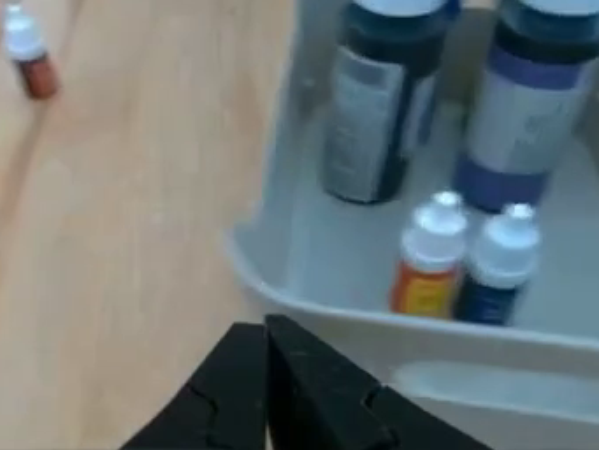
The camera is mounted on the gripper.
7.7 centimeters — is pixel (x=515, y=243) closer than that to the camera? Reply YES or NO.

NO

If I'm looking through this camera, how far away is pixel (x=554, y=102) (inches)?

approx. 8.0 inches

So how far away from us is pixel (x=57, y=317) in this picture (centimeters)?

approx. 20.2 centimeters

